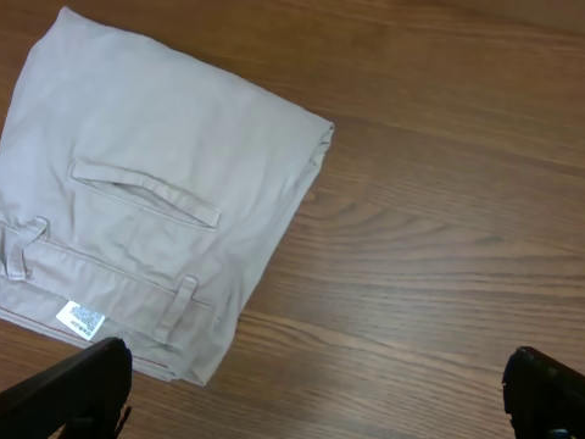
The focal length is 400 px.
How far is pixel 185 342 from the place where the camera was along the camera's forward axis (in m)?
0.317

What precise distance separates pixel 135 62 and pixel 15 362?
0.286 meters

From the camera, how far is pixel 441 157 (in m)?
0.391

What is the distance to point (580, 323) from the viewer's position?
0.348 metres

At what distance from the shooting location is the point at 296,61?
422mm

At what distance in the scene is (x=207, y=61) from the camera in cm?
42.4

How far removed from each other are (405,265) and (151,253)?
22.6 cm

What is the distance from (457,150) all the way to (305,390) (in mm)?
274

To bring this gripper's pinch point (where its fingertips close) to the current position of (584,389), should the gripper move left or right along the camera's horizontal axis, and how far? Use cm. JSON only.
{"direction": "right", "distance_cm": 4.6}

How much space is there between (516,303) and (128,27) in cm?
48.7

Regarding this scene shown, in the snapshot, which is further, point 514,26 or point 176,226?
point 514,26

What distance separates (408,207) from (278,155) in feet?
0.458

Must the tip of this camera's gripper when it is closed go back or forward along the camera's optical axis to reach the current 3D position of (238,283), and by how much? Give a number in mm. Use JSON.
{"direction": "forward", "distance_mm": 246}

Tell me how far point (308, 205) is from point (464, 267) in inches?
6.29

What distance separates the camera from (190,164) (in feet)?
1.142

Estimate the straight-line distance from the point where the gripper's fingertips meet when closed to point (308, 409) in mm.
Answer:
277

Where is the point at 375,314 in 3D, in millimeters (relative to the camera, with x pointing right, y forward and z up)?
(76, 357, -86)

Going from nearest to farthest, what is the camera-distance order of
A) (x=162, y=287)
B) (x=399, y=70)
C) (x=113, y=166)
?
(x=162, y=287)
(x=113, y=166)
(x=399, y=70)

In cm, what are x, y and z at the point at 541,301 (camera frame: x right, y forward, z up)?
(23.4, 35.4, -7.8)

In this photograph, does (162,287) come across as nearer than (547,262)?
Yes

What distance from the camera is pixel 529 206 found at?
376 mm

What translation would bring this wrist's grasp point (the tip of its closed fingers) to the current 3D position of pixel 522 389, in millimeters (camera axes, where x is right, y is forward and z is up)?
(45, -11, -4)

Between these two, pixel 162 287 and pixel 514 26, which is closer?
pixel 162 287

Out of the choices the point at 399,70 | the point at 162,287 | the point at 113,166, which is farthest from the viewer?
the point at 399,70

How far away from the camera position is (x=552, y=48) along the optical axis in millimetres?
418

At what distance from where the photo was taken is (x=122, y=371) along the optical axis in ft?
0.312

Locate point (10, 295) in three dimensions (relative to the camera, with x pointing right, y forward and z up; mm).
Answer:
(-231, 339, -63)
